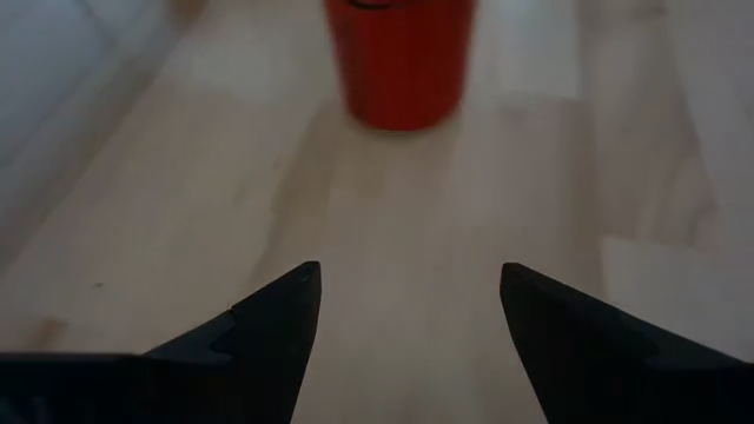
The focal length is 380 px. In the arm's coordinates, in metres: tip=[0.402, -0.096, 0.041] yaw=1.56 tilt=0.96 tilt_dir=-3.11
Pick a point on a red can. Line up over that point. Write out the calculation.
Red can: pixel (402, 37)
Where the gripper would land: (412, 328)
Gap right in the picture ≈ -0.001 m
Gap up in the picture ≈ 0.094 m
Picture right, in the arm's axes = (cos(yaw), sin(yaw)) = (cos(1.56), sin(1.56)) = (0.011, 1.000)
Picture up, in the arm's axes = (-sin(yaw), cos(yaw)) = (-1.000, 0.011)
Move = gap right · picture right + gap up · picture up = -0.001 · (0.011, 1.000) + 0.094 · (-1.000, 0.011) = (-0.094, 0.000) m
Goal = tip + move = (0.402, -0.096) + (-0.094, 0.000) = (0.308, -0.096) m
Length of the move = √((-0.094)² + 0.000²) = 0.094 m
Lined up before moving (within 0.02 m)? 0.094 ≥ 0.02, so no
